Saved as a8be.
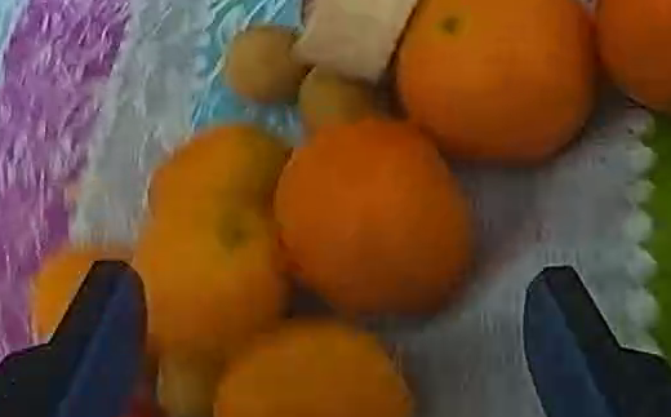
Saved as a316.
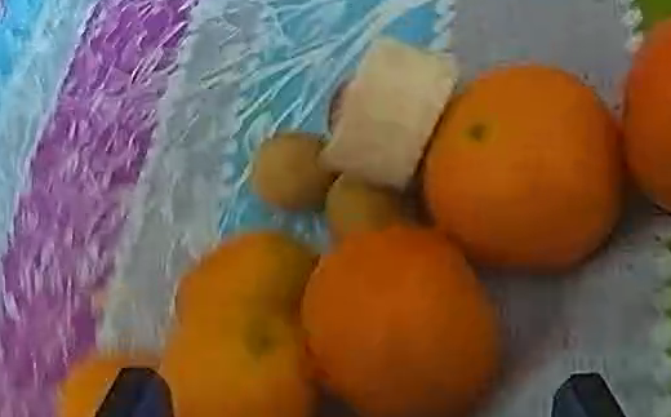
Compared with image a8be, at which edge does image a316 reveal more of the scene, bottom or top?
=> Top
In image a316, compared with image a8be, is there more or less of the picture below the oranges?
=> Less
